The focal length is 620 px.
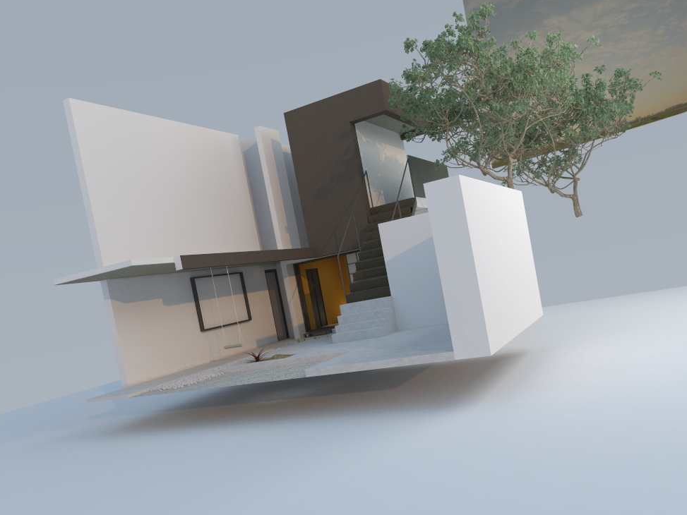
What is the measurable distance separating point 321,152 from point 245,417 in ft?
25.5

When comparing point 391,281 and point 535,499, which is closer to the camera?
point 535,499

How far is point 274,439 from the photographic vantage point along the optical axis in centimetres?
832

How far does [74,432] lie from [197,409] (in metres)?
2.49

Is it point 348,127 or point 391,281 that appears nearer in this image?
point 391,281

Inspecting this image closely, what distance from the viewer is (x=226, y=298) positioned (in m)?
15.6

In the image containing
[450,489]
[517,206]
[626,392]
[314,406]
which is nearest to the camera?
[450,489]

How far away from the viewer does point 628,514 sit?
160 inches

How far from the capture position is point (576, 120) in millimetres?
18996

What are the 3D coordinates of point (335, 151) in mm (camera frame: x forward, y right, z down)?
(15705, -209, -2609)

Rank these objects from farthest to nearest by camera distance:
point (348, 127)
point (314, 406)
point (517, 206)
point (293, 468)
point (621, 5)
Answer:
point (621, 5)
point (348, 127)
point (517, 206)
point (314, 406)
point (293, 468)

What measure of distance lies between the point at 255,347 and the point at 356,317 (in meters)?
4.43

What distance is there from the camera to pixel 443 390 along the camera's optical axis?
31.2 ft

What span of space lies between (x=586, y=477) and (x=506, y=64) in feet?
30.2

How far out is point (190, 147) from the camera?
614 inches

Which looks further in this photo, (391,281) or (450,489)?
(391,281)

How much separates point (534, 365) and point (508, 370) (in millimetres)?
447

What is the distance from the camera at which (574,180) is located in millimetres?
19617

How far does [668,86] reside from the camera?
2191 centimetres

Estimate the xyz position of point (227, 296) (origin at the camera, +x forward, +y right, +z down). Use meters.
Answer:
(15.65, -2.91, 0.99)

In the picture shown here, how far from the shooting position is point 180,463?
26.0 feet

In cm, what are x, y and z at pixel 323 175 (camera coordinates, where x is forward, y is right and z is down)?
(1588, -50, -205)

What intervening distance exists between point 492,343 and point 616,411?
1.88m
